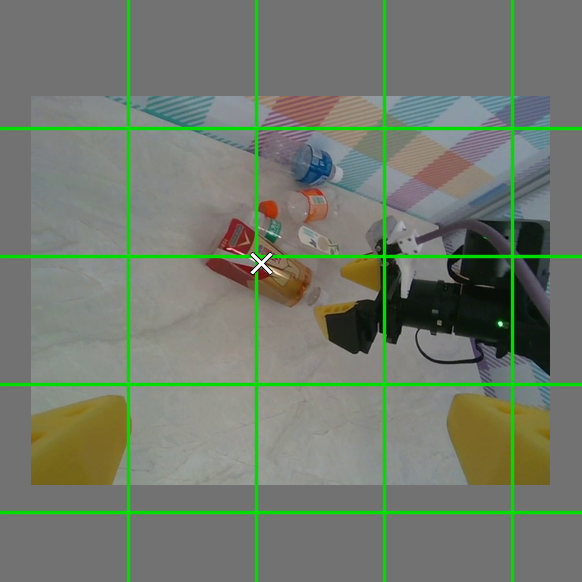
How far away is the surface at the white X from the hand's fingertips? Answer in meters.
0.331
